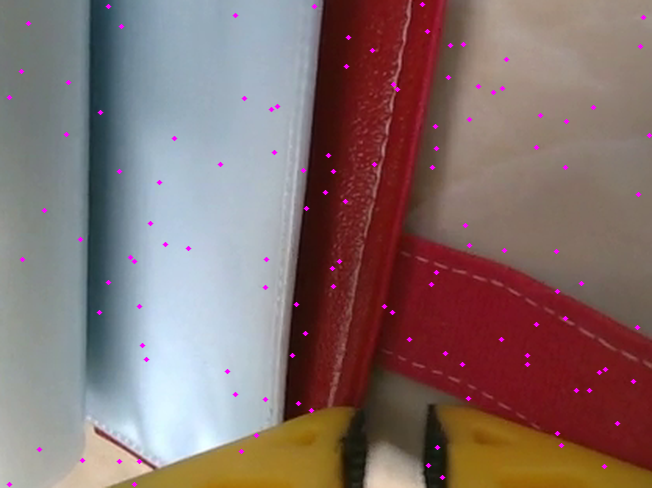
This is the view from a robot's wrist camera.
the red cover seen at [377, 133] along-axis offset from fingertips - 0.9cm
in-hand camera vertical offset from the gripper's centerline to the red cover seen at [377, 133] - up by 4.5cm
